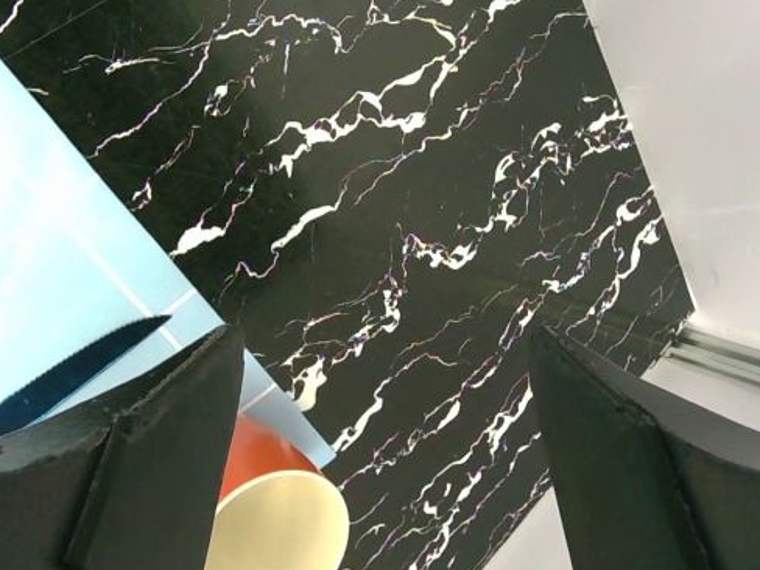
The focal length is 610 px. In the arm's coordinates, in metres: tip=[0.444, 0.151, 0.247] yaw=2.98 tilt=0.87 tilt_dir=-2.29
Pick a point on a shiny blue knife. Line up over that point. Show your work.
Shiny blue knife: at (50, 388)
Where the gripper would land: (166, 238)
Offset right in the image ≈ -0.065 m
Offset up in the image ≈ -0.075 m
Image right, in the arm's axes = (cos(yaw), sin(yaw)) = (cos(2.98), sin(2.98)) = (-0.987, 0.161)
Image up, in the arm's axes = (-sin(yaw), cos(yaw)) = (-0.161, -0.987)
Move = offset right × image right + offset up × image up = -0.065 × (-0.987, 0.161) + (-0.075) × (-0.161, -0.987) = (0.076, 0.064) m
Target = tip + move = (0.444, 0.151) + (0.076, 0.064) = (0.520, 0.215) m
Distance to move = √(0.076² + 0.064²) = 0.099 m
Lined up to begin with (within 0.02 m)? 0.099 ≥ 0.02, so no
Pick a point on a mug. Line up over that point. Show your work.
Mug: at (282, 520)
Where the gripper would land: (166, 238)
Offset right in the image ≈ 0.041 m
Offset up in the image ≈ -0.158 m
Image right, in the arm's axes = (cos(yaw), sin(yaw)) = (cos(2.98), sin(2.98)) = (-0.987, 0.161)
Image up, in the arm's axes = (-sin(yaw), cos(yaw)) = (-0.161, -0.987)
Move = offset right × image right + offset up × image up = 0.041 × (-0.987, 0.161) + (-0.158) × (-0.161, -0.987) = (-0.015, 0.163) m
Target = tip + move = (0.444, 0.151) + (-0.015, 0.163) = (0.429, 0.314) m
Distance to move = √((-0.015)² + 0.163²) = 0.164 m
Lined up to begin with (within 0.02 m)? 0.164 ≥ 0.02, so no
